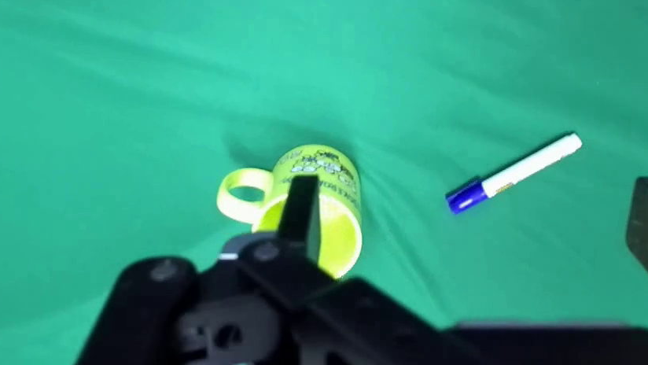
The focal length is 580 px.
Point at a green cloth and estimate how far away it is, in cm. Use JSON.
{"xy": [163, 9], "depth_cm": 48.4}
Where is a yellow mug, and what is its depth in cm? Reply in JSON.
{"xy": [309, 160], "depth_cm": 49.7}
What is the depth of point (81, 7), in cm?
48.3
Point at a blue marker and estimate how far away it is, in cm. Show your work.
Location: (487, 187)
Edge pixels: (448, 204), (581, 141)
Size in the image = sqrt((581 - 448)**2 + (204 - 141)**2) = 147 px
True size ~ 13.3 cm
Depth = focal length * true size / size in the image = 580 * 13.3 / 147 = 52.5 cm
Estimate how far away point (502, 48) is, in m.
0.498
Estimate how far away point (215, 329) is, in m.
0.112
